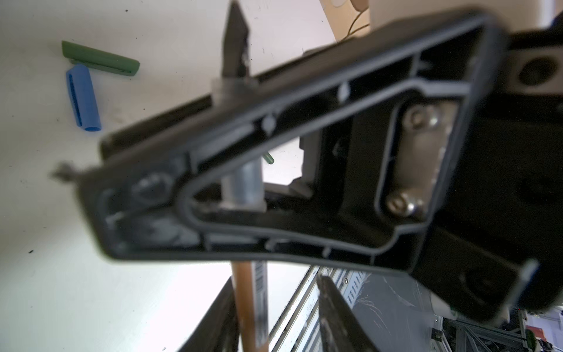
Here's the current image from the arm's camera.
(1) Which object, the spot at 421,266 or the spot at 118,11, has more distance to the camera?
Solution: spot at 118,11
(2) Depth difference? the spot at 324,30 vs. the spot at 57,91. [centimetres] Round it.
Solution: 32
(3) the depth at the spot at 310,325 (centimetres)? Round it.
Solution: 31
(4) How far back from the lens is the spot at 375,202 (centimetres)? Round it.
Solution: 6
(5) In this picture, how far from the camera is the spot at 339,339 (centimetres)? Round it.
Solution: 7
